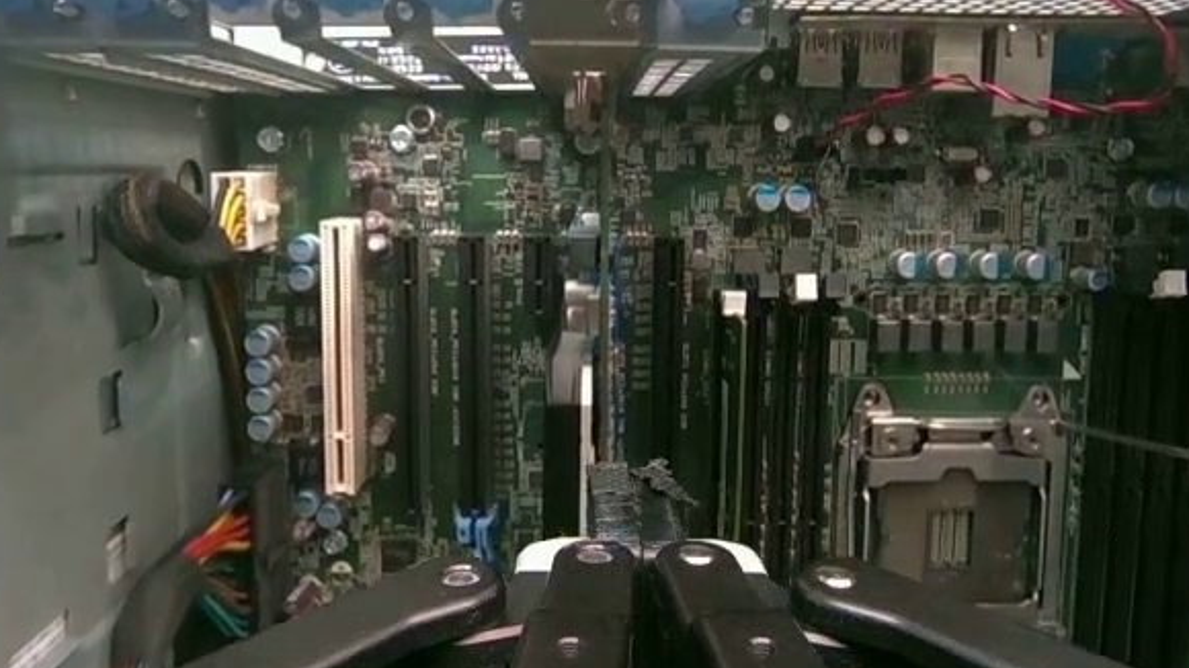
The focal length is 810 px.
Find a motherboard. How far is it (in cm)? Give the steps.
Position in the image: (755, 300)
Edge pixels: (249, 326), (1092, 346)
Size in the image = sqrt((1092 - 249)^2 + (346 - 326)^2) = 843 px
Actual size: about 27.4 cm
Distance = focal length * actual size / size in the image = 810 * 27.4 / 843 = 26.3 cm
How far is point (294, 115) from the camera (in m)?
0.254
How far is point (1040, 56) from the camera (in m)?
0.224
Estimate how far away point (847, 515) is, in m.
0.263
